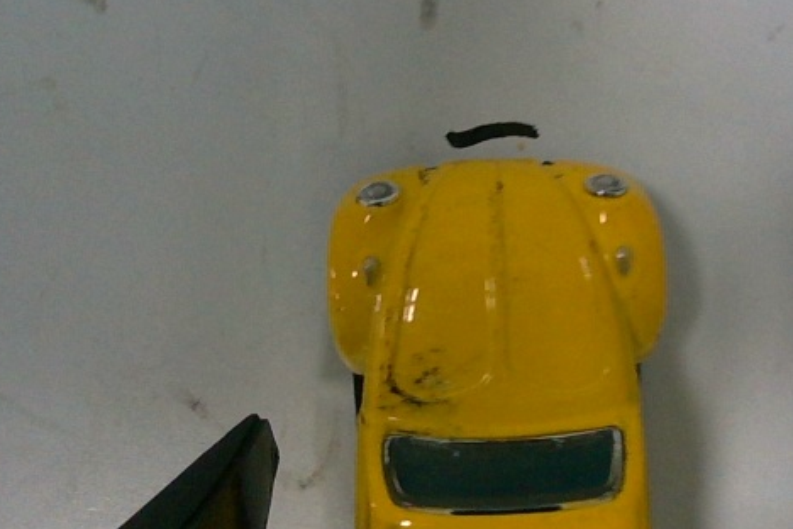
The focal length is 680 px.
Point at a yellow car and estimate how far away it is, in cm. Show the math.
Pixel: (499, 285)
Opposite edges: (358, 413), (639, 413)
Size in the image = 639 - 358 = 281 px
True size ≈ 3.5 cm
Distance = focal length * true size / size in the image = 680 * 3.5 / 281 = 8.5 cm
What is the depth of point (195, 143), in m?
0.11
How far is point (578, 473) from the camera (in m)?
0.08
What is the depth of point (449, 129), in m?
0.11
